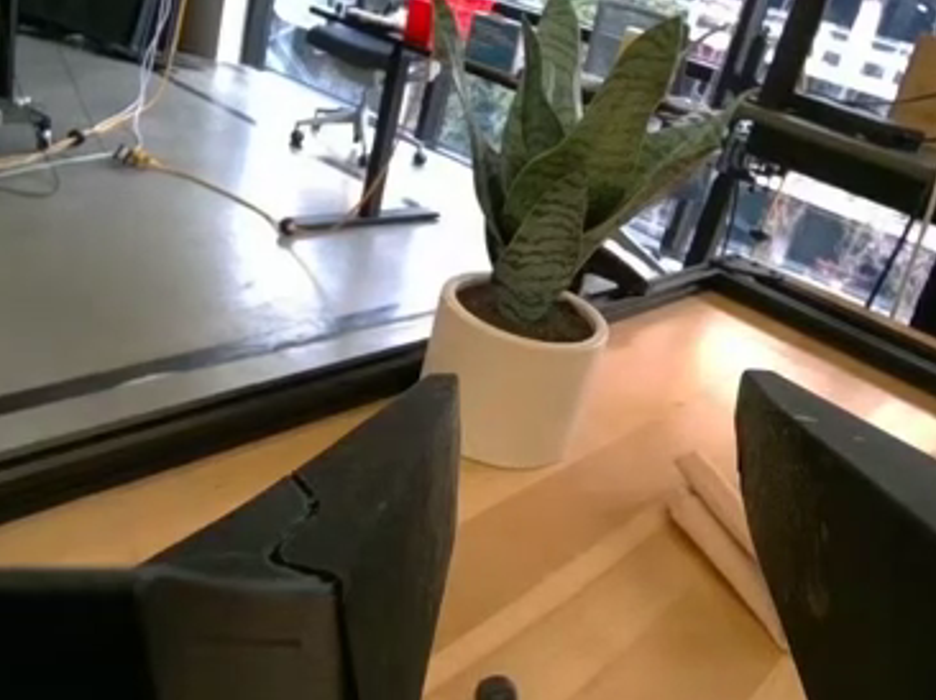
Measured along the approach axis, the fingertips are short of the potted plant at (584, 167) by 0.307 m.
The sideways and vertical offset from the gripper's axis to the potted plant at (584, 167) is 0.026 m to the right and 0.035 m down.
